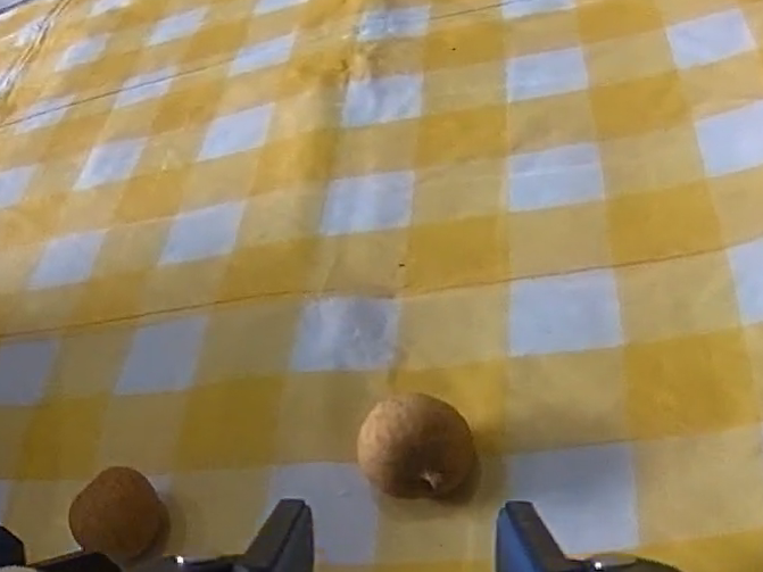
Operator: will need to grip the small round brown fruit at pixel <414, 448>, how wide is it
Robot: About 0.027 meters.
